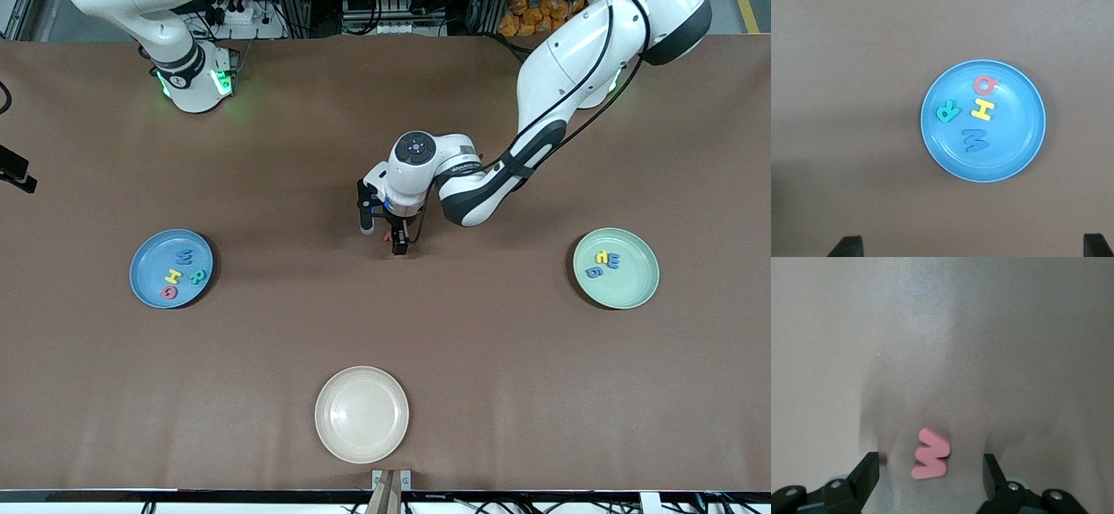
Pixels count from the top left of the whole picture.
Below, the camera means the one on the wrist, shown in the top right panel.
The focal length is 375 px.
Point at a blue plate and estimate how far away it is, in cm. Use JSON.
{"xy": [1016, 151], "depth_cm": 61.0}
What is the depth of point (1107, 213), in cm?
62.9
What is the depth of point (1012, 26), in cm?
59.2
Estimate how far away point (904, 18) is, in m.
0.596
